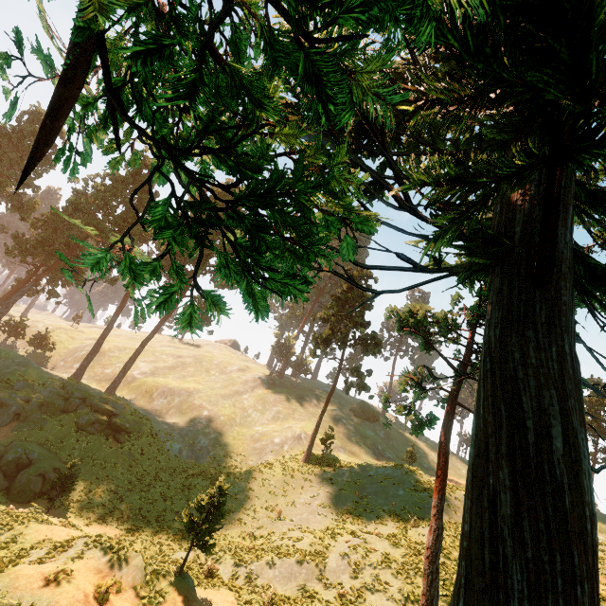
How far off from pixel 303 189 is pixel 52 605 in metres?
14.0

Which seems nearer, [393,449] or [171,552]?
[171,552]

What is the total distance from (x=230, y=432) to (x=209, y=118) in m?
41.8

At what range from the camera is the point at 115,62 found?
6.61 ft

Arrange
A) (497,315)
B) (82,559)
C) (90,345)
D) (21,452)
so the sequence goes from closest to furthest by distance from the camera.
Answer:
1. (497,315)
2. (82,559)
3. (21,452)
4. (90,345)

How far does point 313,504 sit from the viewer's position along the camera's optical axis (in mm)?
24781

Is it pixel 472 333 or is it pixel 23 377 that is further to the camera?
pixel 23 377

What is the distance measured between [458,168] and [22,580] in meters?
15.7

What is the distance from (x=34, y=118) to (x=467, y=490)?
57913 mm

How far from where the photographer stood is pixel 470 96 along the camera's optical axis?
3.26 meters

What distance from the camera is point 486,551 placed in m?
3.72

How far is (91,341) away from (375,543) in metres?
56.8

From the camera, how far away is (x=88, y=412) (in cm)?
2842

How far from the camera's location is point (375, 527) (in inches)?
840

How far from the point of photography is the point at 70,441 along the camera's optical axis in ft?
86.8

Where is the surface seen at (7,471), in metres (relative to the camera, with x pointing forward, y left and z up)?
(21.91, 21.39, -12.15)

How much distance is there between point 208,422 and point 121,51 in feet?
140

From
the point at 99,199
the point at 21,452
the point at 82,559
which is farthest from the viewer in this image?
the point at 99,199

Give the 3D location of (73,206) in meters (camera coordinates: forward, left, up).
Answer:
(36.47, 27.64, 11.57)

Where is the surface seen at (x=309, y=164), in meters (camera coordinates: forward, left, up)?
(1.65, -0.03, 0.75)

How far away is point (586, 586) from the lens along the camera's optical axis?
330cm

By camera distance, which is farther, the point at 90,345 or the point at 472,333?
the point at 90,345

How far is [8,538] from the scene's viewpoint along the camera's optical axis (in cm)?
1252
